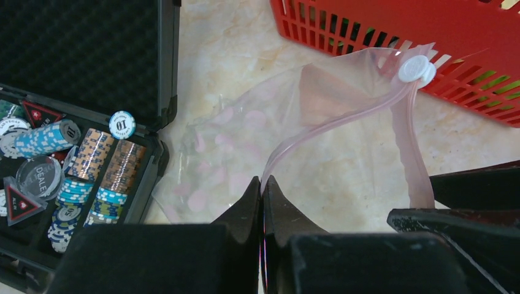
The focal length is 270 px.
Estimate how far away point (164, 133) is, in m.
0.43
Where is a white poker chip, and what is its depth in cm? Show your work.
Pixel: (121, 125)
Edges: (122, 111), (122, 138)
Size in pixels = 138 − 111 = 27 px
Real size ≈ 3.9 cm
Depth = focal length × real size / size in pixels = 270 × 3.9 / 27 = 39.0 cm
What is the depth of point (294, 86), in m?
0.42
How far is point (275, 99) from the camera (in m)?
0.42
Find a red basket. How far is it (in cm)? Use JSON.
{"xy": [470, 27], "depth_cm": 24.8}
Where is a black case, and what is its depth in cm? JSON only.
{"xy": [89, 53], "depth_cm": 36.8}
